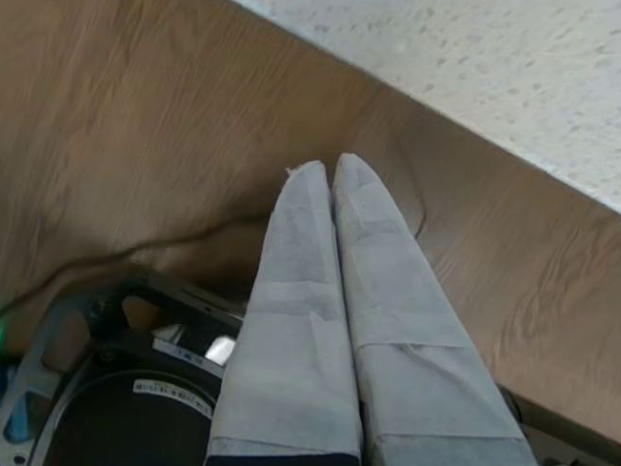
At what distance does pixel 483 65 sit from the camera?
251mm

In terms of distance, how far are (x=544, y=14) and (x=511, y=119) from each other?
0.138 ft

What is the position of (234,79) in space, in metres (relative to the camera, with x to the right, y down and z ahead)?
(-0.111, -0.228, 0.914)

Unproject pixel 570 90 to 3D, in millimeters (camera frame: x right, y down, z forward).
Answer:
(107, -59, 259)

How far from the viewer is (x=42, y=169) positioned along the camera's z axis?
927 millimetres

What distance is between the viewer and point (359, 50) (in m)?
0.243

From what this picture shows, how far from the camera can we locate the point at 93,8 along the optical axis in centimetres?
85.8

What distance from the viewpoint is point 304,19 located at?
236 millimetres

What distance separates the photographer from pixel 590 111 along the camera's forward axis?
263 millimetres

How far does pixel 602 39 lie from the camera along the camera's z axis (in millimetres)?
252

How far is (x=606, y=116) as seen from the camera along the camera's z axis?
0.870ft

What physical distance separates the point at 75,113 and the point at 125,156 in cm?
9.5

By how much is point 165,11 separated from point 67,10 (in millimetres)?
138

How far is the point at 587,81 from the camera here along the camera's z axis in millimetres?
258

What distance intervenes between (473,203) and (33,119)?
0.687m

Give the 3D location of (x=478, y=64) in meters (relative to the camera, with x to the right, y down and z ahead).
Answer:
(0.067, -0.068, 0.250)

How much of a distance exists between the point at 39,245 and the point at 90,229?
87 millimetres
